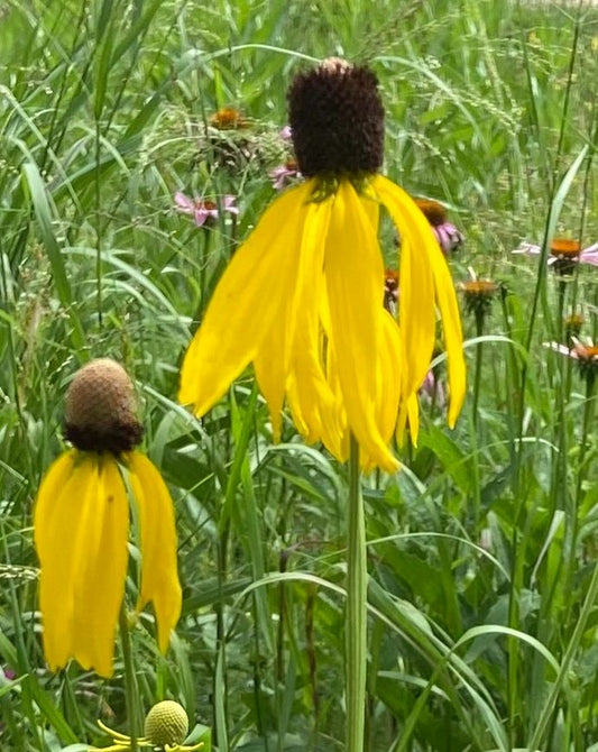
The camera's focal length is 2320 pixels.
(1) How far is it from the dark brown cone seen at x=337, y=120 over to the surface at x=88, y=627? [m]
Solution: 0.097 meters
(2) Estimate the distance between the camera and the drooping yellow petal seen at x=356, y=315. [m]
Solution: 0.368 meters
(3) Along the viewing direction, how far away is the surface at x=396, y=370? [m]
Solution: 0.376 meters
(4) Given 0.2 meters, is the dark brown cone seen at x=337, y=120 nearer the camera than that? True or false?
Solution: false
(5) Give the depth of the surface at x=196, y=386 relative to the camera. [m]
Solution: 0.366 meters
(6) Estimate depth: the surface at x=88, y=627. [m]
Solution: 0.401 meters
